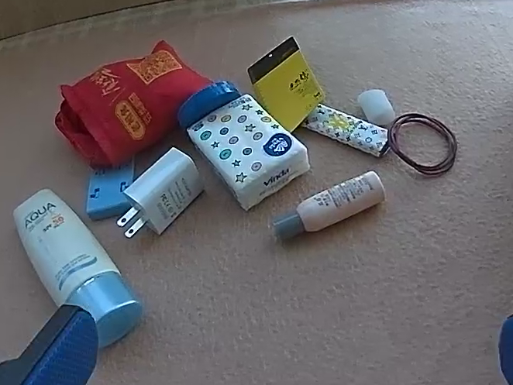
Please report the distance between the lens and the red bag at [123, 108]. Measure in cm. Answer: 34.2 cm from the camera.
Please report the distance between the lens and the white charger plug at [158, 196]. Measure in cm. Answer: 29.5 cm from the camera.
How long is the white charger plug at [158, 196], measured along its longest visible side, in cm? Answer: Maybe 6.3 cm.
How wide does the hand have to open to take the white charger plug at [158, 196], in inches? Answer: 1.4 in
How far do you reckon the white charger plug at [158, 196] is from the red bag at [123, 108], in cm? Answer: Around 8.9 cm, point to point.
